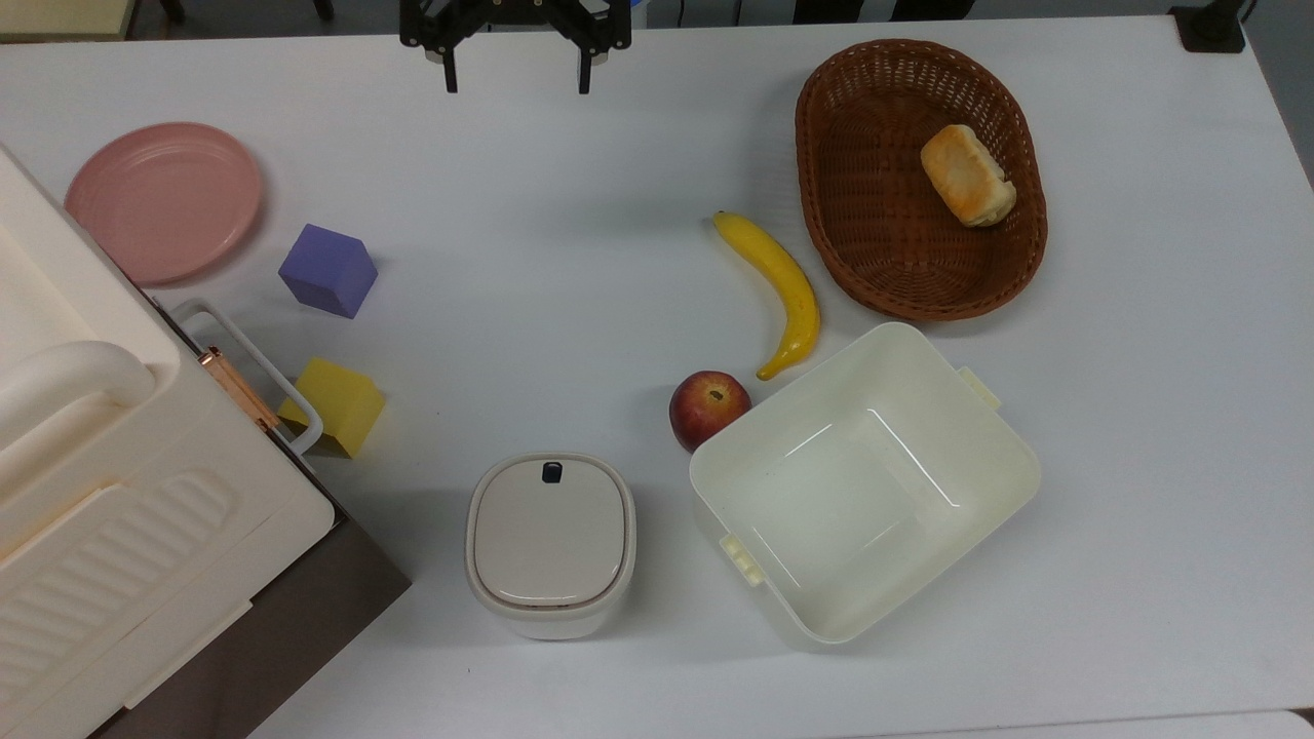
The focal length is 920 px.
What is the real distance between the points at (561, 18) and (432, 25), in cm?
8.7
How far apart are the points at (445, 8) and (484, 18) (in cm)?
3.8
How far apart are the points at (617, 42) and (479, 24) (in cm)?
9.1
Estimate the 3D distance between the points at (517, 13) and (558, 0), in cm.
2.8
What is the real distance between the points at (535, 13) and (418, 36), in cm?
7.7
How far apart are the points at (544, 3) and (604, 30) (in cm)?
5.7
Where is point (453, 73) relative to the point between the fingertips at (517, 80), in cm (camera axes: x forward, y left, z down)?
-2.2, 4.1, 0.2
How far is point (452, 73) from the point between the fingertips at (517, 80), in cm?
4.7
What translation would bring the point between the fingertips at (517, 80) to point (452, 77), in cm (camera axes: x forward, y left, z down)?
-2.4, 4.1, 0.6
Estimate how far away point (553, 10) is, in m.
0.576
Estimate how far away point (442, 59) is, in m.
0.611
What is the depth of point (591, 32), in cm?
60.7
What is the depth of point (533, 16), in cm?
58.7
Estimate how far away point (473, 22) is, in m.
0.578
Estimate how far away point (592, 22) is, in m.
0.618
